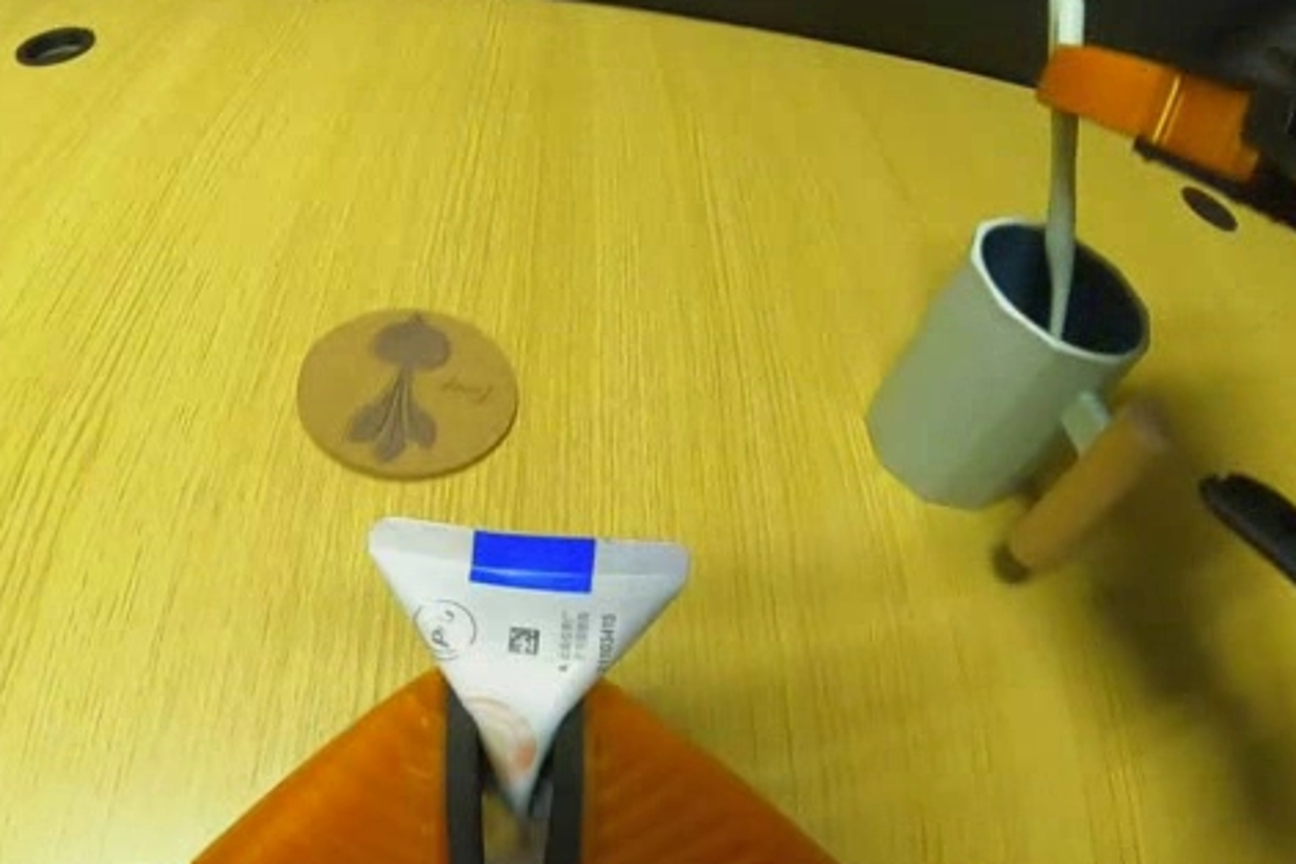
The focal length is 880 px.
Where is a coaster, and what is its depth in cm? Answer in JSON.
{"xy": [403, 375], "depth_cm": 34.5}
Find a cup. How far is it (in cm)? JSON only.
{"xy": [1002, 383], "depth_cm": 28.1}
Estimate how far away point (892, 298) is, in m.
0.43
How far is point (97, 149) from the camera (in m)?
0.43
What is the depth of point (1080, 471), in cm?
26.0
